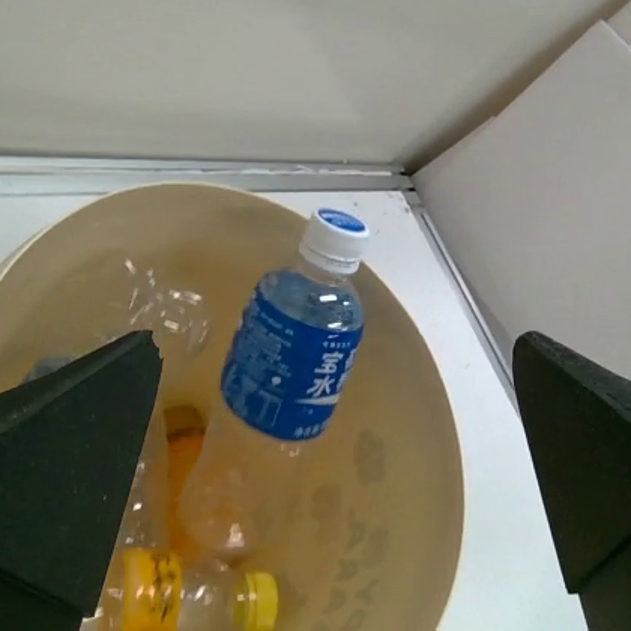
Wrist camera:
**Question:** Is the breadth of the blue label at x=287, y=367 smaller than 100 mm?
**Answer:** yes

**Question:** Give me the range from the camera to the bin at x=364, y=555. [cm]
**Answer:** Roughly 32.7 cm.

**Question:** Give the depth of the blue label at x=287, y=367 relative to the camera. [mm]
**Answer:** About 302 mm.

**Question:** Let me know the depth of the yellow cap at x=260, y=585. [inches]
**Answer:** The camera is 13.3 in from the yellow cap at x=260, y=585.

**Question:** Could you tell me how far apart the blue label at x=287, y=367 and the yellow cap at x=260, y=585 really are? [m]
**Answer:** approx 0.137 m

